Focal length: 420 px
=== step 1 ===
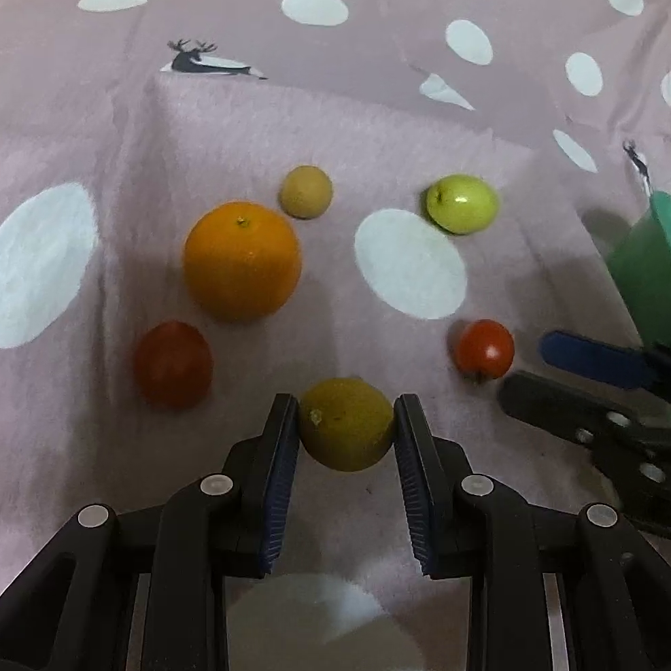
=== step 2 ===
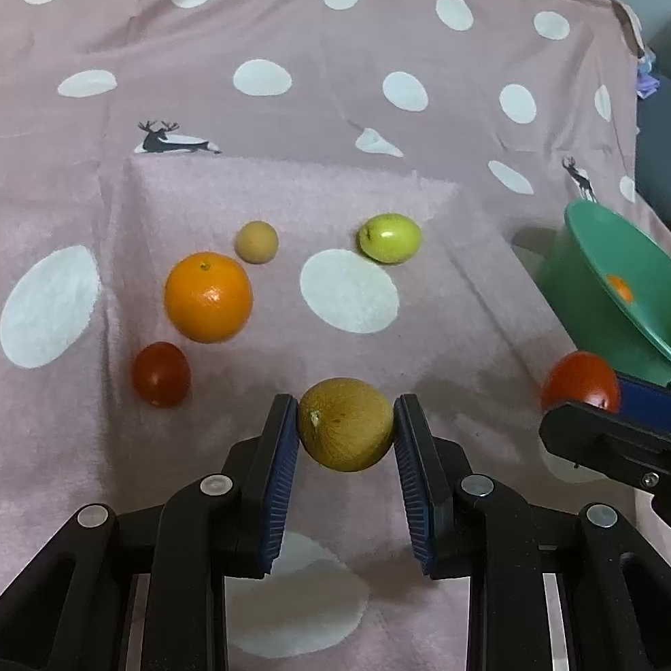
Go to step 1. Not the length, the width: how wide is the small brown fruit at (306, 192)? 2.6 cm.
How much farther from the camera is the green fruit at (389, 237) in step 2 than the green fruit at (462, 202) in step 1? 5.7 cm.
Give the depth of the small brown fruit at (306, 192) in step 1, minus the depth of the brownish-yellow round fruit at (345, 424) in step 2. 9.1 cm.
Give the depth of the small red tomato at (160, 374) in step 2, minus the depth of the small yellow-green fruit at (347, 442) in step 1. 6.4 cm.
